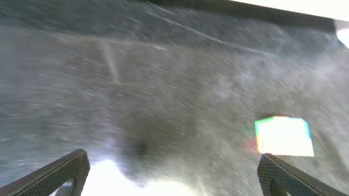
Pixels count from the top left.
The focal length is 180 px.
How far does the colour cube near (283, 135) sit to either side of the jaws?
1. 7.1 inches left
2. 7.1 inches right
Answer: 2
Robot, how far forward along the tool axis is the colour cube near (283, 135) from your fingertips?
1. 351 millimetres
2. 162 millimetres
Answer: 2
